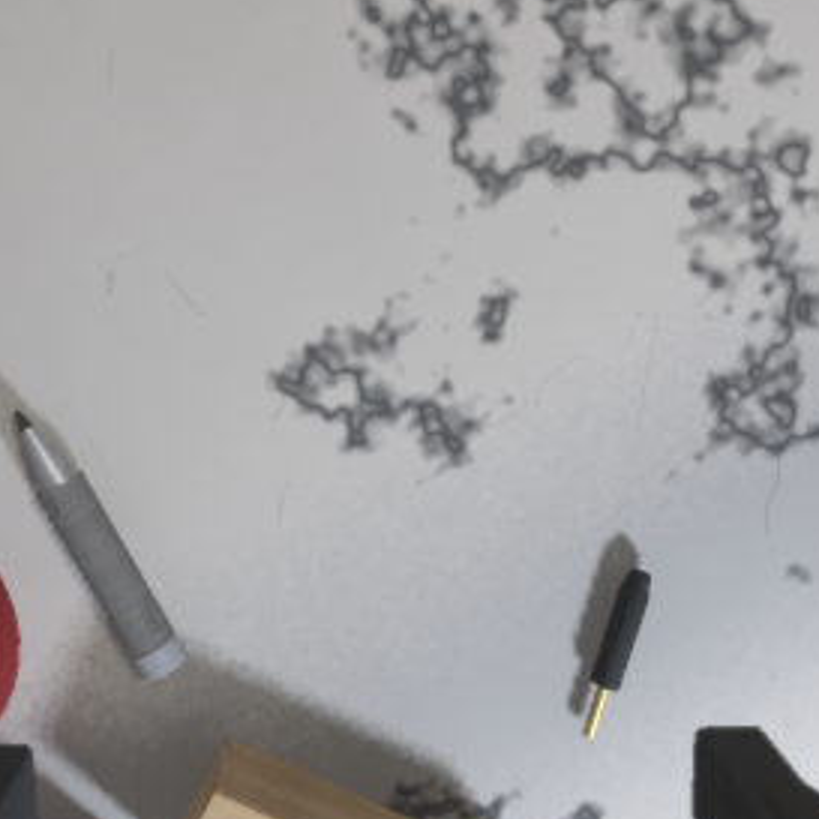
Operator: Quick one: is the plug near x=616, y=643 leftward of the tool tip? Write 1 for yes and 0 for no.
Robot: 0
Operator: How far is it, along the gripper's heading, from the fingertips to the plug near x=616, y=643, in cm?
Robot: ~18.2 centimetres
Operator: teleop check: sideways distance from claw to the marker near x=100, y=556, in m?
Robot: 0.074 metres left
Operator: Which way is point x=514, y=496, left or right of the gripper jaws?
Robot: right
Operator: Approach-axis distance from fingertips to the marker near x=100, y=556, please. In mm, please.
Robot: ~177 millimetres
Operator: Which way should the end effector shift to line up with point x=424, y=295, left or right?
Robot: right
